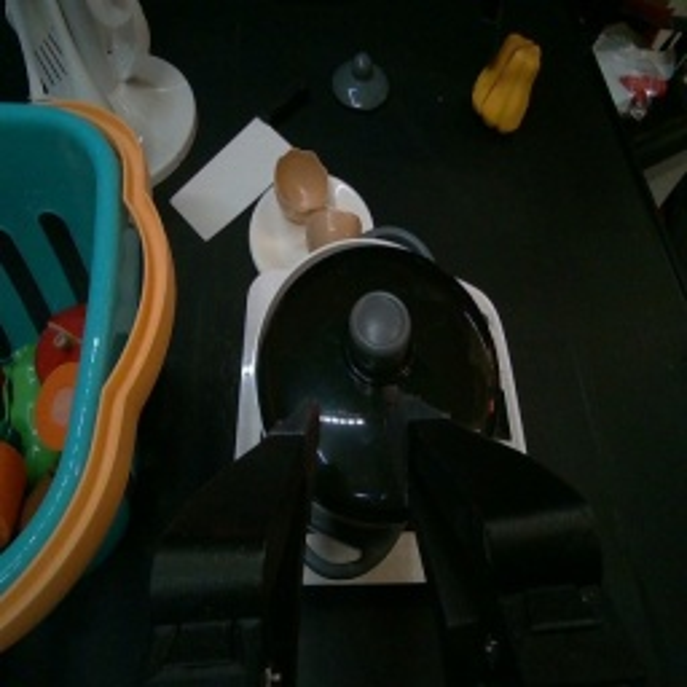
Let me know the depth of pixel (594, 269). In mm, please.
343 mm
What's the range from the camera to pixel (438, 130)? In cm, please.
39.4 cm
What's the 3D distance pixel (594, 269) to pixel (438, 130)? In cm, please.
16.5 cm
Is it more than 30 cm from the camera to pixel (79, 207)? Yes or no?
no
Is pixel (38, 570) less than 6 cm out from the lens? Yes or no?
no
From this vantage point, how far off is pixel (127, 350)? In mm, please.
153 mm
